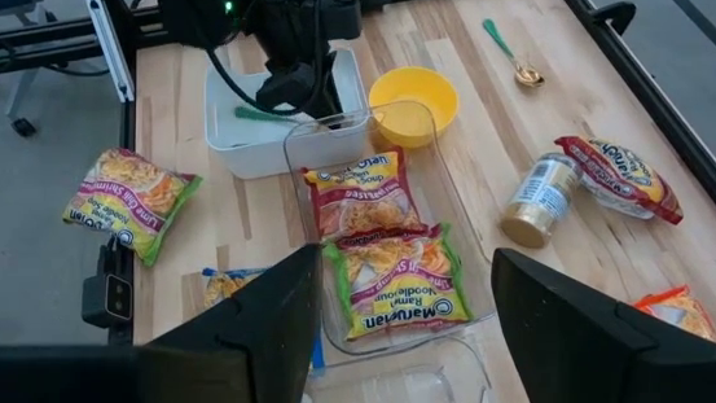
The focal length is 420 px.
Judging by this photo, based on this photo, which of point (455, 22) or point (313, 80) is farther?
point (455, 22)

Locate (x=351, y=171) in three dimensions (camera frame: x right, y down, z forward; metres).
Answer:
(-0.007, -0.035, 0.491)

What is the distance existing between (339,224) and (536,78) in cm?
38.5

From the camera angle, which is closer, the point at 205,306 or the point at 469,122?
the point at 205,306

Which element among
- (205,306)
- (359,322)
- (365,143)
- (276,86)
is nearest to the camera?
(276,86)

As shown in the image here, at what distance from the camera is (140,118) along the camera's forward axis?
2.016ft

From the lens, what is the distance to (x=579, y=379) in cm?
6.9

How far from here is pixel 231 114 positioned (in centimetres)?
58.7

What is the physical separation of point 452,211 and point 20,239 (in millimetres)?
1585

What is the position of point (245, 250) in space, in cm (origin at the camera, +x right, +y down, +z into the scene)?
(-13.6, 5.9, 51.4)

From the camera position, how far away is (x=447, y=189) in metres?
0.544

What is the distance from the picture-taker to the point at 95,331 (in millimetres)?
1309

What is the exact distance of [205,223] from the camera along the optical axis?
0.532m

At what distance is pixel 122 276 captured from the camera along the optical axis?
486 millimetres

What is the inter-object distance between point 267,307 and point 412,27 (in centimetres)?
69.5

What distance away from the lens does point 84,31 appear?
0.690 m

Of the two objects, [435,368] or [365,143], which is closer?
[435,368]

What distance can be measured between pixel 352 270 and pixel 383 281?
4.1 centimetres

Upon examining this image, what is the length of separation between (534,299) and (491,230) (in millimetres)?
452

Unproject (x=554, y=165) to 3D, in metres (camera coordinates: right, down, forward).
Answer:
(0.235, -0.043, 0.490)

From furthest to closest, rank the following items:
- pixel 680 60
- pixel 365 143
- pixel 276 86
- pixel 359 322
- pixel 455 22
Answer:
1. pixel 680 60
2. pixel 455 22
3. pixel 365 143
4. pixel 359 322
5. pixel 276 86

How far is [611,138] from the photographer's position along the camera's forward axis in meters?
0.573

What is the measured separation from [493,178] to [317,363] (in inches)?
12.48
